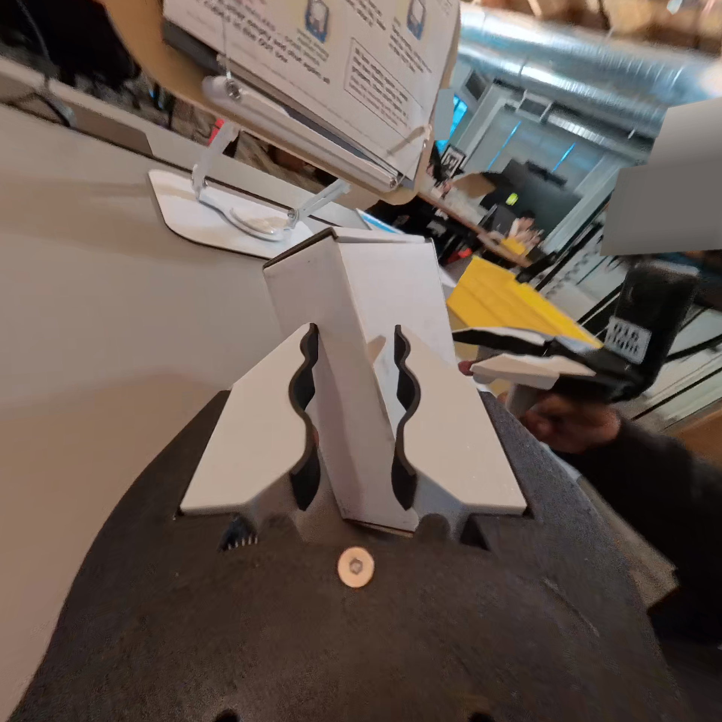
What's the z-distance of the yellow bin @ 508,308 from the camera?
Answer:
It's 53.0 centimeters away.
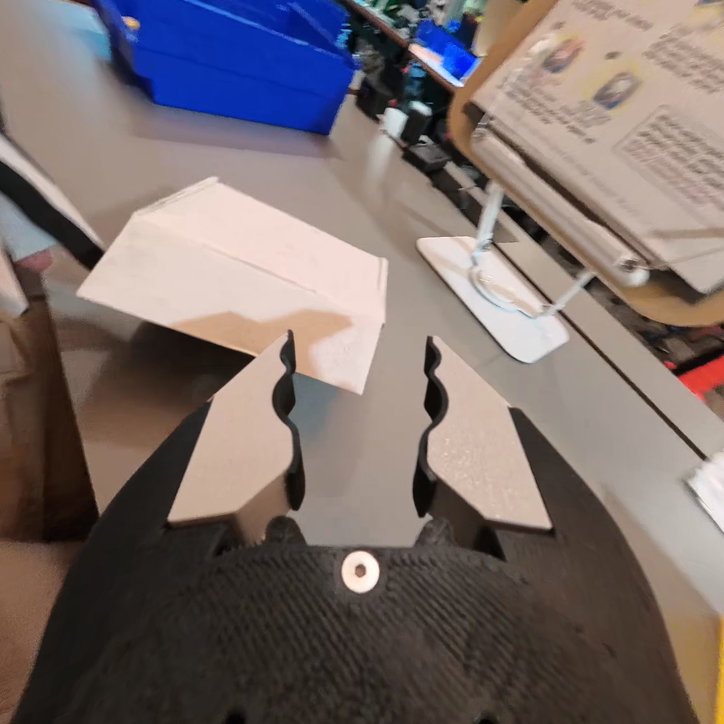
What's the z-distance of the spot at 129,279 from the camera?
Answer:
It's 15.0 centimeters away.
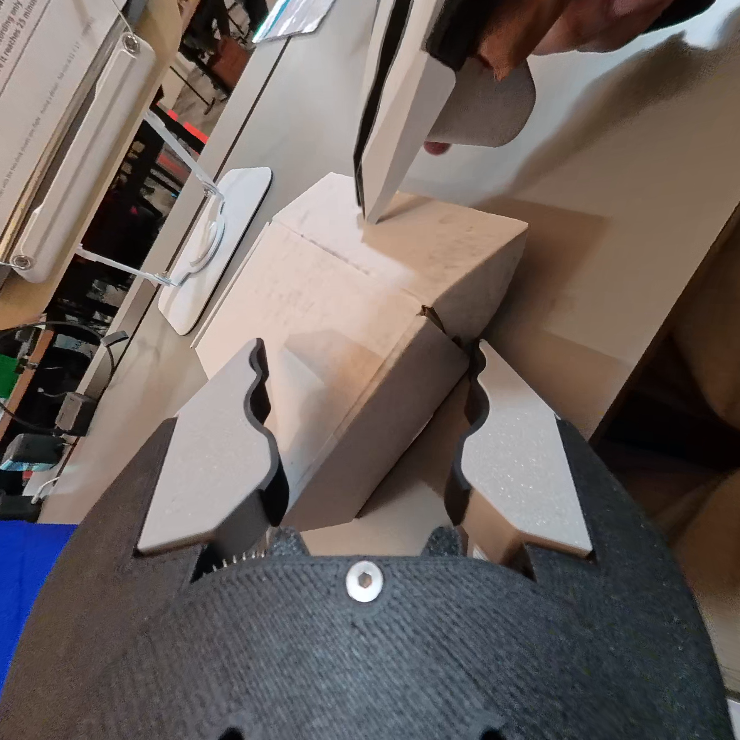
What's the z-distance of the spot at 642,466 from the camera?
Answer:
It's 22.8 centimeters away.
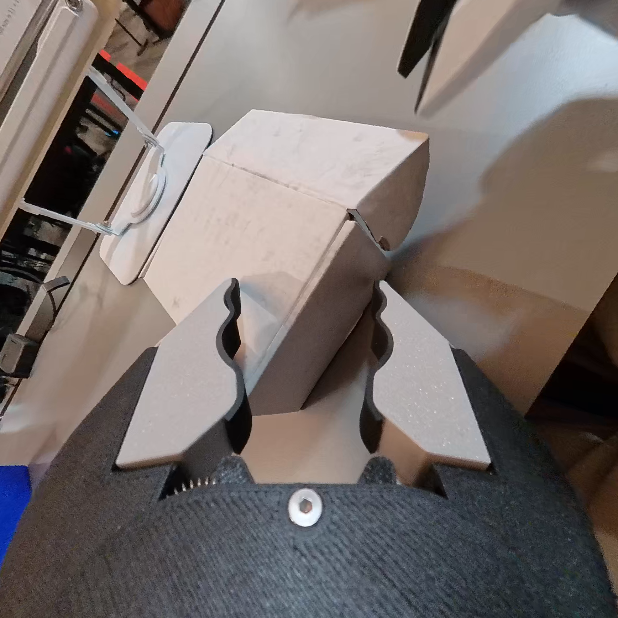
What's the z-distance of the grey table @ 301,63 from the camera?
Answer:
It's 28.4 centimeters away.
